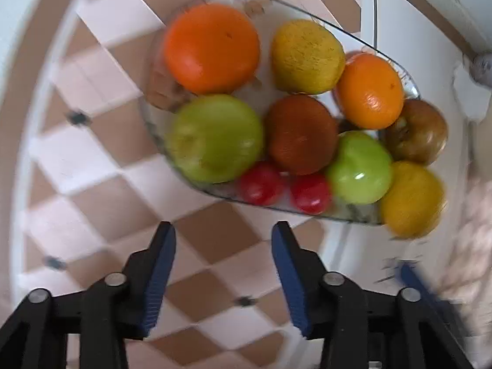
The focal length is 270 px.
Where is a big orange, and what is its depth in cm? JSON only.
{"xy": [211, 44], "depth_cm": 14.5}
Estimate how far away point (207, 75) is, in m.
0.152
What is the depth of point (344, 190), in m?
0.182
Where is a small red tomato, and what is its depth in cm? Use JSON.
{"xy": [262, 187], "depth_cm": 16.9}
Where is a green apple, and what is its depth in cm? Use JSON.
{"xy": [216, 135], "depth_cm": 14.4}
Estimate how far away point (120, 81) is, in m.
0.190
